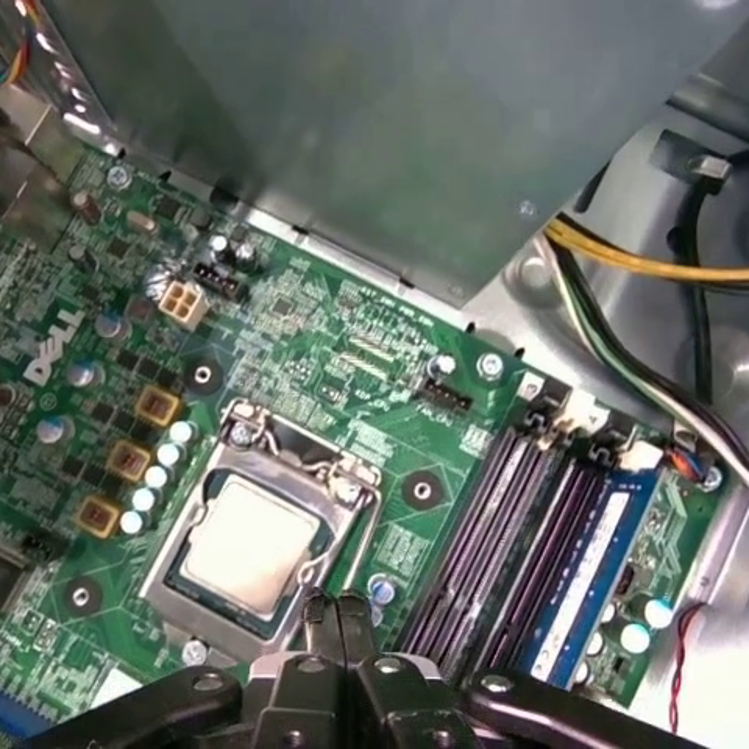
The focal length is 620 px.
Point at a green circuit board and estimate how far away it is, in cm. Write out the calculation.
Position in the image: (319, 347)
Edges: (43, 714), (276, 239)
Apparent size = √((276 − 43)² + (714 − 239)²) = 529 px
Real size ≈ 16.0 cm
Distance from the camera = focal length × real size ÷ apparent size = 620 × 16.0 ÷ 529 = 18.8 cm
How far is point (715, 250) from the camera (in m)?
0.21
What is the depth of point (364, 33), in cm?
10.4
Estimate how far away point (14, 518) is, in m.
0.19
